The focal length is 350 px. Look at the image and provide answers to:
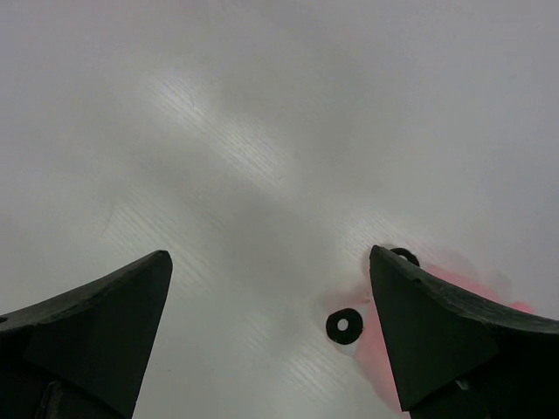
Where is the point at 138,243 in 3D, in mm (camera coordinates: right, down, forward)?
(-137, 31, 331)

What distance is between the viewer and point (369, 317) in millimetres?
263

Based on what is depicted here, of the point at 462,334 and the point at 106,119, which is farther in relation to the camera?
the point at 106,119

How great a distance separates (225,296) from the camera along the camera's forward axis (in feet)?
1.06

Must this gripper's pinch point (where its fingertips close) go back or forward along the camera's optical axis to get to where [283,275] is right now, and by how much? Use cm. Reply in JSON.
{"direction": "forward", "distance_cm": 17.0}

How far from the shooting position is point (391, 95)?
319 millimetres

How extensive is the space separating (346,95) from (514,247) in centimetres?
20.5

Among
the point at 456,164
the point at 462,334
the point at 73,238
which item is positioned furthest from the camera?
the point at 73,238

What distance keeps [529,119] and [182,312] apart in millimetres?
366

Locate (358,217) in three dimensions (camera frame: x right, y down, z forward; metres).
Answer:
(0.071, 0.005, 0.317)

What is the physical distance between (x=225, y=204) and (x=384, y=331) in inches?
8.81

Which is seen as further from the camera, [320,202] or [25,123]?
[25,123]

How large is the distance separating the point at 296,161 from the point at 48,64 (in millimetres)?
272

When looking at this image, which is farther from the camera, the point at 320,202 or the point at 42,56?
the point at 42,56

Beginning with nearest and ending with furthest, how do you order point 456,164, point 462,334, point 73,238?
point 462,334 < point 456,164 < point 73,238

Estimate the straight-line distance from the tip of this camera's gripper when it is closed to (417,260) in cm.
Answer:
17.9

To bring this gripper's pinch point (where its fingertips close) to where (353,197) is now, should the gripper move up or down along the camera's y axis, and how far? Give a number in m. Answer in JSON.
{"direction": "up", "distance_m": 0.032}

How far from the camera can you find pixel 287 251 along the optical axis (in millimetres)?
320

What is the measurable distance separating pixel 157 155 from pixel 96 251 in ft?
0.36

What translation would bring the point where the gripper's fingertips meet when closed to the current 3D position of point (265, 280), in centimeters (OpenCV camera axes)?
(-0.9, 4.4, 17.1)

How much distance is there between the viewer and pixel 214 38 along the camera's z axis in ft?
1.10

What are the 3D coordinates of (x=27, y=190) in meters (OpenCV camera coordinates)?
(-0.254, -0.021, 0.342)

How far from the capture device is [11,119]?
347mm

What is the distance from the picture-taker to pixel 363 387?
310mm

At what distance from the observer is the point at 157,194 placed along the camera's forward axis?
332 millimetres

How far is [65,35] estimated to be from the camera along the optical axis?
0.35 m

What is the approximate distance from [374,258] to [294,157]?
0.640 ft
